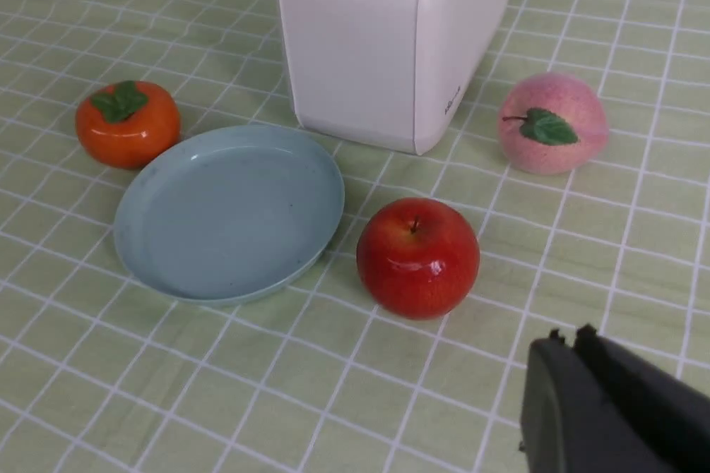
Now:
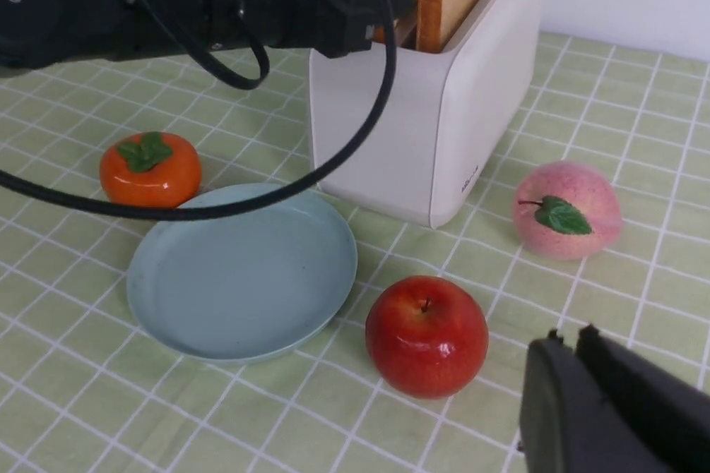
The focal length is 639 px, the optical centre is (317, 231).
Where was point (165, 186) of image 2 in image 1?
[144, 134]
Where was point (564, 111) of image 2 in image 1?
[544, 28]
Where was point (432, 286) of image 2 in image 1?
[420, 207]
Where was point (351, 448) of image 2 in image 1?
[350, 374]
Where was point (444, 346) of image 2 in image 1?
[435, 264]
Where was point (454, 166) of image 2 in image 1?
[434, 86]
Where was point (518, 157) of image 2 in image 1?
[501, 77]
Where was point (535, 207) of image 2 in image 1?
[520, 122]
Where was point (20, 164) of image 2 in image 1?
out of view
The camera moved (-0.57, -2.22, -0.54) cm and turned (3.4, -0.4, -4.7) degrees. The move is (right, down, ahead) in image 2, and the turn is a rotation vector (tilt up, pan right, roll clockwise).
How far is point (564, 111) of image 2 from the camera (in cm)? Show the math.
Same point in image 1: (544, 28)
Lens distortion: small
Without the rotation = (544, 28) rotated by (-3.4, 0.4, 4.7) degrees = (559, 88)
Parallax in y = 88 - 111 = -23 px
Pixels from centre = 88 - 231 = -143 px
Depth = (focal length · move down - pixels from centre · move ahead) / parallax = (639 · (-2.22) - (-143) · (-0.54)) / (-23) = (-1418.58 - 77.22) / (-23) = -1495.8 / (-23) = 65.0 cm
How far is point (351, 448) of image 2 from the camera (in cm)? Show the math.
Same point in image 1: (350, 374)
Lens distortion: small
Without the rotation = (350, 374) rotated by (-3.4, 0.4, 4.7) degrees = (341, 417)
Parallax in y = 417 - 448 = -31 px
Pixels from centre = 417 - 231 = 186 px
Depth = (focal length · move down - pixels from centre · move ahead) / parallax = (639 · (-2.22) - 186 · (-0.54)) / (-31) = (-1418.58 - (-100.44)) / (-31) = -1318.14 / (-31) = 42.5 cm
